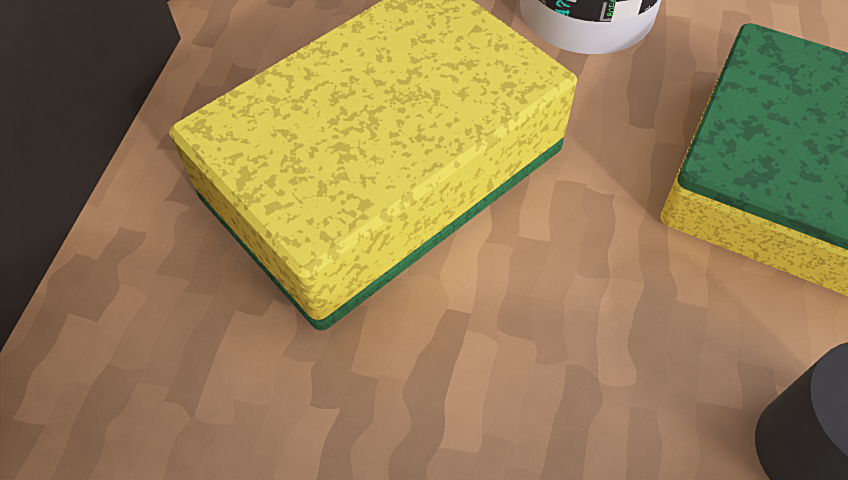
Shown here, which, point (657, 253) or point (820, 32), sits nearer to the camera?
point (657, 253)

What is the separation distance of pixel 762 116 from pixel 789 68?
0.076 feet

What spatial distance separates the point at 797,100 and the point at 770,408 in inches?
3.67

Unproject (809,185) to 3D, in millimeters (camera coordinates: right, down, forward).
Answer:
(106, -15, 206)

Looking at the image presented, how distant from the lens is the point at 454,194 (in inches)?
8.33

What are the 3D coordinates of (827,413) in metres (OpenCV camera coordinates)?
(0.088, 0.038, 0.163)

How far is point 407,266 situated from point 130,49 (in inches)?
4.68

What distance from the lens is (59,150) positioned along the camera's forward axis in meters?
0.220

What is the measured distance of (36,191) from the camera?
0.213 meters

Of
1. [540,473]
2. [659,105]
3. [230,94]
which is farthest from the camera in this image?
[659,105]

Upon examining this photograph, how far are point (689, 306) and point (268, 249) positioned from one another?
0.395ft

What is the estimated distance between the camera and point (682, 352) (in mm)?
208

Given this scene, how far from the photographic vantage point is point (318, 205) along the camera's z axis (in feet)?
0.640

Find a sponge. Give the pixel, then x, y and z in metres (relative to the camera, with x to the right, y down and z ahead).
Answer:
(374,145), at (-0.014, -0.026, 0.205)

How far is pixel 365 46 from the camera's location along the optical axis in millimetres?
226

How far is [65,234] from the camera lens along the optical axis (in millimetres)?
231

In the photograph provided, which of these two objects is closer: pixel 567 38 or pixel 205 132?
pixel 205 132

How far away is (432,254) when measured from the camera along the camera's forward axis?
0.226 meters
